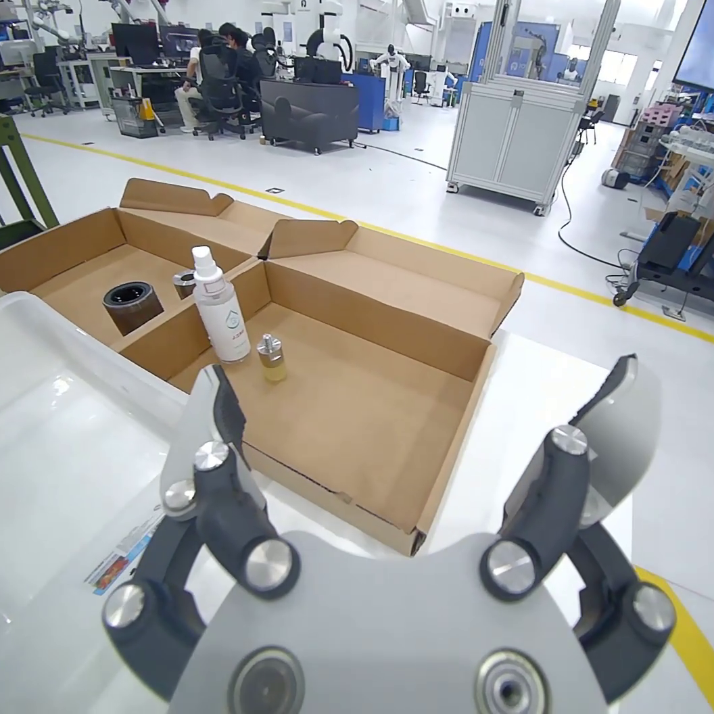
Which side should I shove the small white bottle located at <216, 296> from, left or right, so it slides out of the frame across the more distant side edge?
Left

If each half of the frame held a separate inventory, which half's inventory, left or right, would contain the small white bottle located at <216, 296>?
Left

